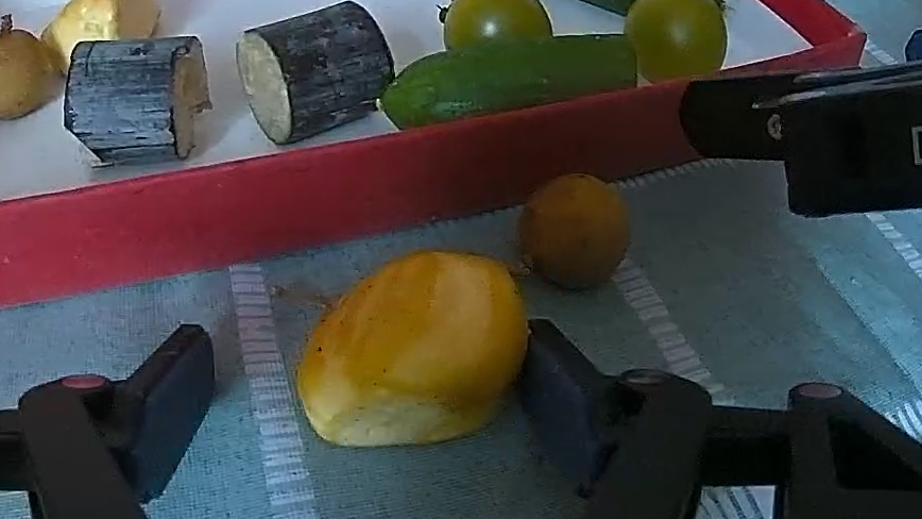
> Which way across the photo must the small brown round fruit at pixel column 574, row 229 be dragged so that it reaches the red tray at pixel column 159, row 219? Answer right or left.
left
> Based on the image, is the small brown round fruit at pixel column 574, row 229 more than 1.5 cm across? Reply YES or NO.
YES
